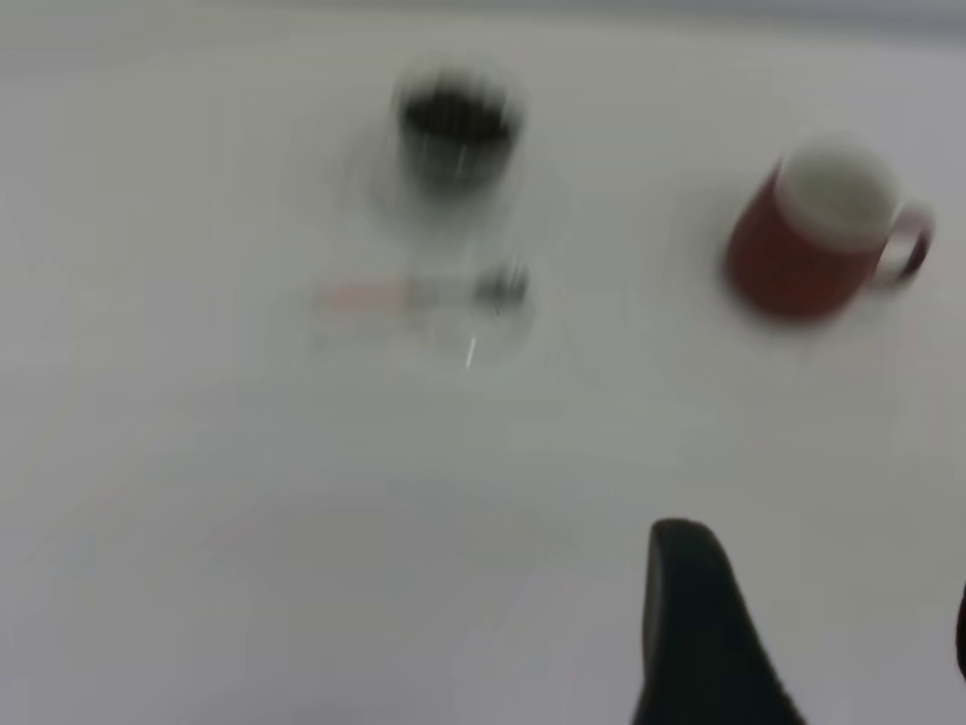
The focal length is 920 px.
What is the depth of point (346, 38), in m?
0.721
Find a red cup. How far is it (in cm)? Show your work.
Location: (809, 237)
Endpoints: (766, 182), (867, 283)
Apparent span = sqrt((867 - 766)**2 + (283 - 182)**2) = 143 px
Physical span ~ 9.2 cm
Distance = focal length * physical span / apparent span = 920 * 9.2 / 143 = 59.2 cm
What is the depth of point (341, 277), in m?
0.602
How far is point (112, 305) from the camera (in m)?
0.565
